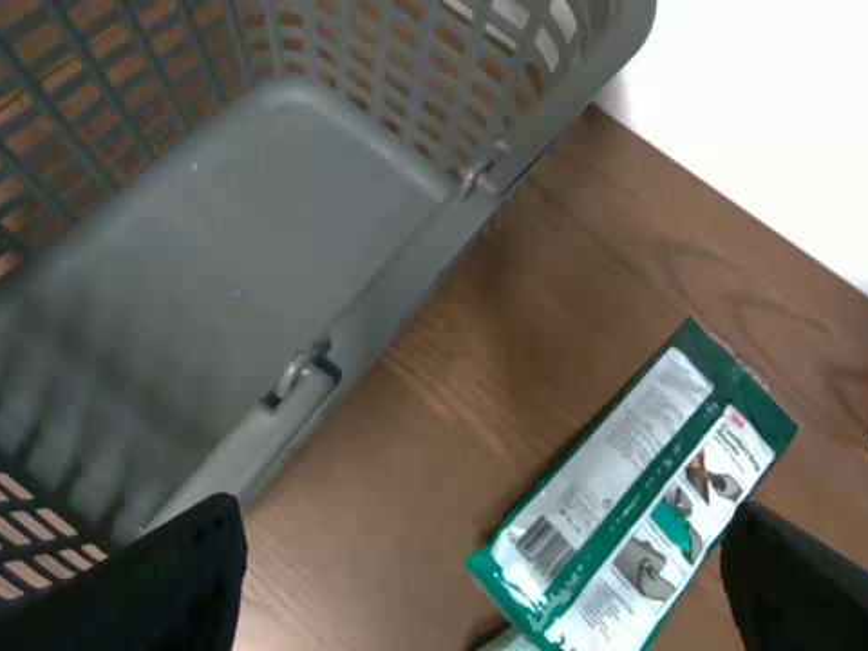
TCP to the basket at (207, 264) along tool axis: 368mm
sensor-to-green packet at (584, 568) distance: 422mm
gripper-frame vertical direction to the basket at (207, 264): Down
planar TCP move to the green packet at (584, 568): Right by 68mm; down by 271mm
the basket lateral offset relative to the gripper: Left by 226mm
